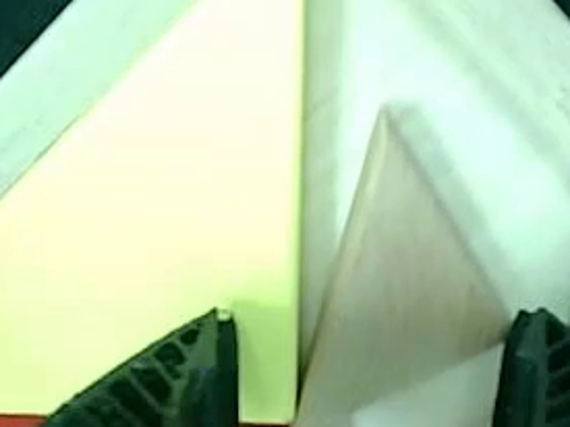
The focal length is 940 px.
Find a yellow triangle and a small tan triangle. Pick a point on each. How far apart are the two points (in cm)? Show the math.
Yellow triangle: at (154, 216), depth ≈ 12.7 cm
Small tan triangle: at (411, 305), depth ≈ 13.3 cm
Gap across the image ≈ 3.8 cm
Depth gap = 13.3 - 12.7 = 0.6 cm
Distance = sqrt(gap across the image^2 + depth gap^2) = sqrt(3.8^2 + 0.6^2) = 3.8 cm
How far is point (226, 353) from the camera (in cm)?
12.7
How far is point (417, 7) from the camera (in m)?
0.12
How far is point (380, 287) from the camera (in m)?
0.13
